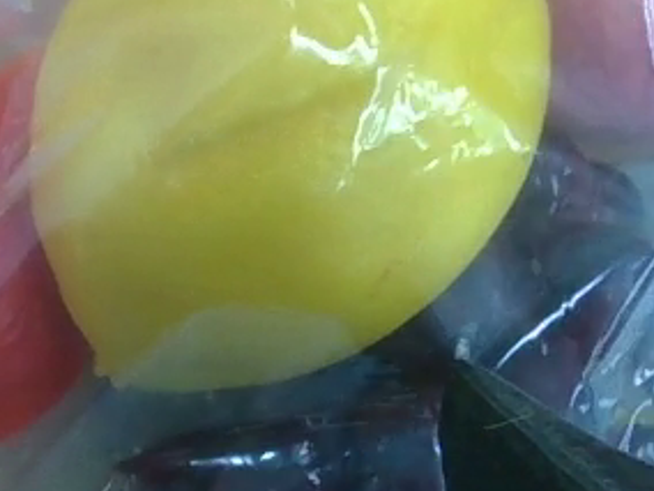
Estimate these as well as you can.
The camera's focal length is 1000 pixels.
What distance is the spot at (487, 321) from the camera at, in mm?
Close to 166 millimeters.

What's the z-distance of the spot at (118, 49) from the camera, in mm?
123 millimeters, roughly.

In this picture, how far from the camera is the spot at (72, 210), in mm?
The camera is 124 millimeters from the spot at (72, 210).

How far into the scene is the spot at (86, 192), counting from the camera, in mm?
Looks like 123 millimeters.

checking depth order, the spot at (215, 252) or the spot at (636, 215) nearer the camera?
The spot at (215, 252), by the look of it.

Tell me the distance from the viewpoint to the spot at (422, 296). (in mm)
That's 134 millimeters.

